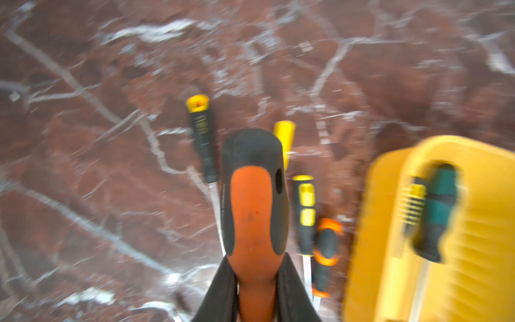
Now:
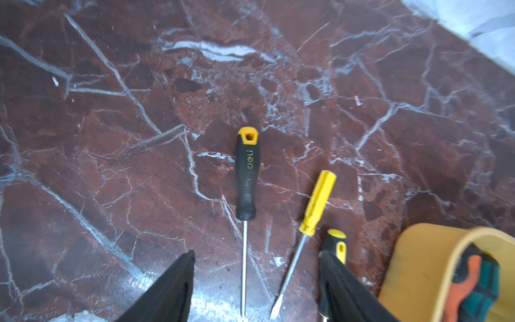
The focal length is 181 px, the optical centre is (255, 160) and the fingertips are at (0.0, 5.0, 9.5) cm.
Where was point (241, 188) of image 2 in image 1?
[200, 154]
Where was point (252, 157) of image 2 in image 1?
[202, 122]
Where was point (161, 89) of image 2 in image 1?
[111, 81]
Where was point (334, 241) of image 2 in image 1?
[296, 184]
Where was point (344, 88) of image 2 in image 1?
[289, 37]
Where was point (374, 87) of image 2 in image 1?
[319, 28]
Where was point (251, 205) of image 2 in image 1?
[213, 168]
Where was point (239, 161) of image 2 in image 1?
[195, 131]
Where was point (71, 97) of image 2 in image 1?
[32, 107]
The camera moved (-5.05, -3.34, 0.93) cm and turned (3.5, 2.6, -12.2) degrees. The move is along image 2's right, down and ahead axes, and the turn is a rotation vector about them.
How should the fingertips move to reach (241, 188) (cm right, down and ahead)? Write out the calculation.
Match in image 1: (200, 154)
Lens distortion: small
With the camera's turn undone = (200, 154) rotated by (-3.5, -2.6, 12.2) degrees = (192, 152)
Shift in x = 192 - 241 = -49 px
Pixels from centre = 192 - 255 = -63 px
Depth = (focal length · move right - pixels from centre · move ahead) / shift = (181 · (-5.05) - (-63) · 0.93) / (-49) = (-914.05 - (-58.59)) / (-49) = -855.46 / (-49) = 17.5 cm
Right of the camera = (x - centre x) · depth / focal length = (241 - 255) · 17.5 / 181 = -1.4 cm
Down from the camera = (y - centre y) · depth / focal length = (188 - 160) · 17.5 / 181 = 2.7 cm
From the fingertips = (right, down, depth) - fingertips = (-1.4, 2.7, 17.5) - (0.0, 5.0, 9.5) = (-1.4, -2.3, 8.0) cm
Between the fingers? no
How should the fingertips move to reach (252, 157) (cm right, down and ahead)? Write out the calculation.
Match in image 1: (202, 122)
Lens distortion: small
With the camera's turn undone = (202, 122) rotated by (-3.5, -2.6, 12.2) degrees = (202, 122)
Shift in x = 202 - 252 = -50 px
Pixels from centre = 202 - 255 = -53 px
Depth = (focal length · move right - pixels from centre · move ahead) / shift = (181 · (-5.05) - (-53) · 0.93) / (-50) = (-914.05 - (-49.29)) / (-50) = -864.76 / (-50) = 17.3 cm
Right of the camera = (x - centre x) · depth / focal length = (252 - 255) · 17.3 / 181 = -0.3 cm
Down from the camera = (y - centre y) · depth / focal length = (157 - 160) · 17.3 / 181 = -0.3 cm
From the fingertips = (right, down, depth) - fingertips = (-0.3, -0.3, 17.3) - (0.0, 5.0, 9.5) = (-0.3, -5.3, 7.8) cm
Between the fingers? no
